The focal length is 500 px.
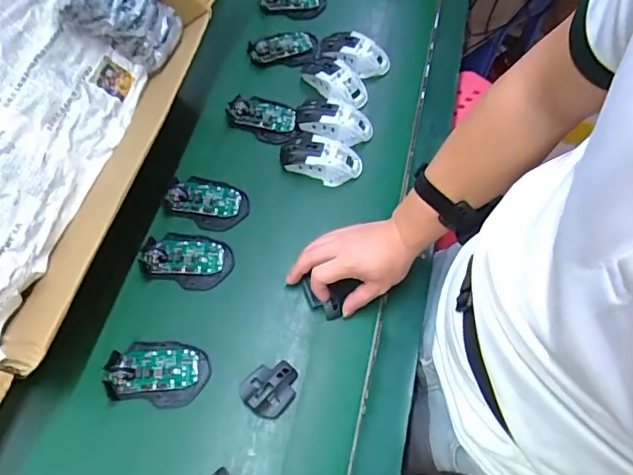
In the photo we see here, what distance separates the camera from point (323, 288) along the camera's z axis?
599mm

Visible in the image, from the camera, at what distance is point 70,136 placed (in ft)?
1.978

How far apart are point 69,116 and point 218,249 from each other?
24.0 centimetres

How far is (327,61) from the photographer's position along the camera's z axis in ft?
2.559

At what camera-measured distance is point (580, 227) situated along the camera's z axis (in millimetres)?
296

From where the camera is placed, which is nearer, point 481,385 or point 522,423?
point 522,423

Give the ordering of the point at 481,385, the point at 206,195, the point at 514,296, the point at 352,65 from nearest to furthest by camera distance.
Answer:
the point at 514,296 < the point at 481,385 < the point at 206,195 < the point at 352,65

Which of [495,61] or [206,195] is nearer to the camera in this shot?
[206,195]

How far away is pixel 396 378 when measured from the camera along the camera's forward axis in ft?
1.991

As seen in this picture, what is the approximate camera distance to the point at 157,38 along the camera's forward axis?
0.647 meters

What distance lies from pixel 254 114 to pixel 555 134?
1.436 ft

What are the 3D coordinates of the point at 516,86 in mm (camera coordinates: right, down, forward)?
(180, -136, 449)

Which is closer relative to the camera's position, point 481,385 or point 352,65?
point 481,385

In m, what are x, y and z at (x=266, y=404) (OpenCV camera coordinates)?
(-0.057, 0.187, 0.561)

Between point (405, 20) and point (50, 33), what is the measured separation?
1.958 ft

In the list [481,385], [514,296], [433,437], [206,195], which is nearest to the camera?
[514,296]

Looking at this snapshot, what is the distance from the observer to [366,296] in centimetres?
59.9

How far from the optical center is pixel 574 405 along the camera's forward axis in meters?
0.327

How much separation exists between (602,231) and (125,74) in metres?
0.594

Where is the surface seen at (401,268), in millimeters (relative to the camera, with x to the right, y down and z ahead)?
(98, 36, 579)

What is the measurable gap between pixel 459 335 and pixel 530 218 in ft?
0.426

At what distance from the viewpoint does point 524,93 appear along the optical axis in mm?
447

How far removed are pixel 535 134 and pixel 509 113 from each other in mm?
32
